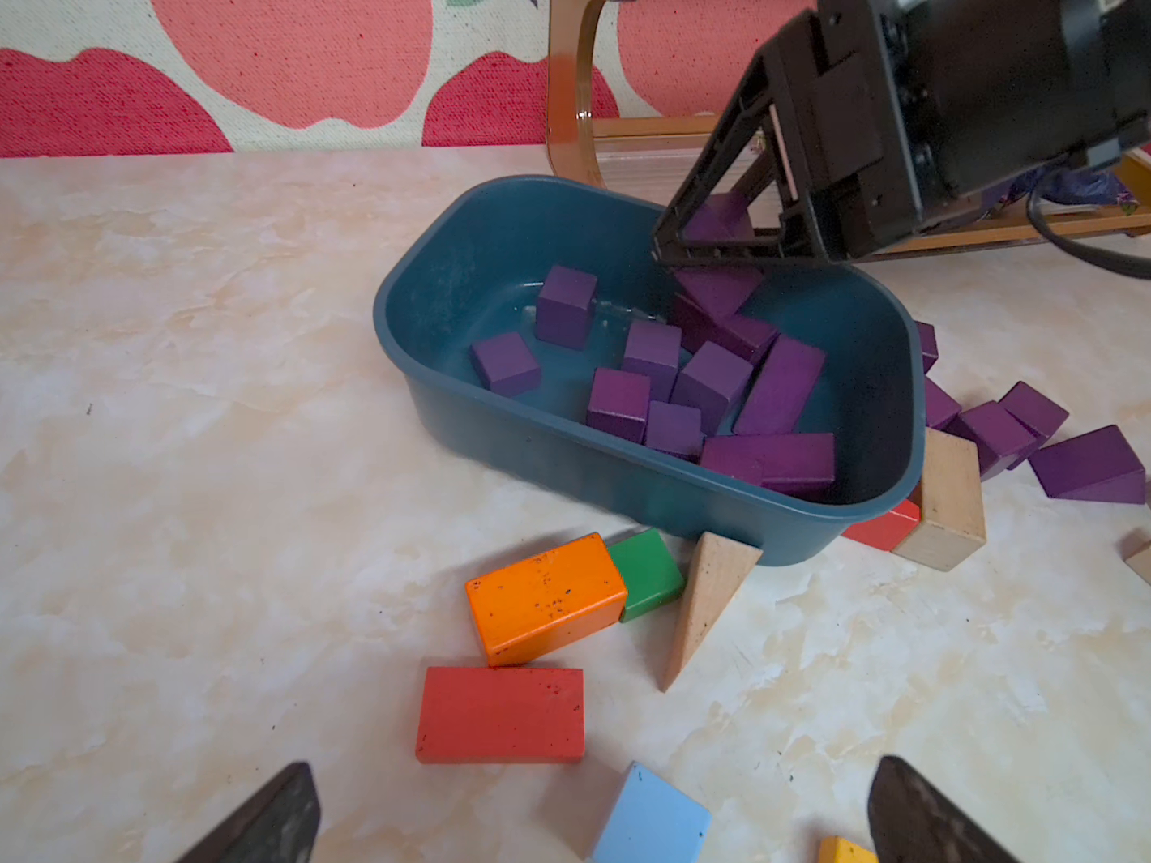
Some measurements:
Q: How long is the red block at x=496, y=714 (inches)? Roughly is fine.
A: 2
